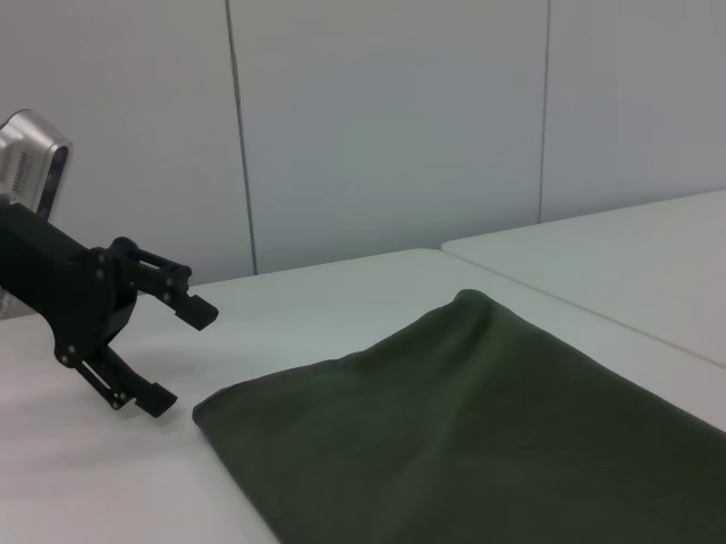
Along the viewing direction, how far away is the point at column 355, row 239? (Unit: inches)
about 33.2 inches

what depth is the point at column 446, row 110 at
(Unit: inches)
about 33.1 inches

Please verify whether the lens is less than 15 inches from the point at column 441, row 273. Answer yes or no.
no

Now find how far the point at column 254, row 411 is from the point at column 355, row 239. (Unit: inches)
about 17.1 inches

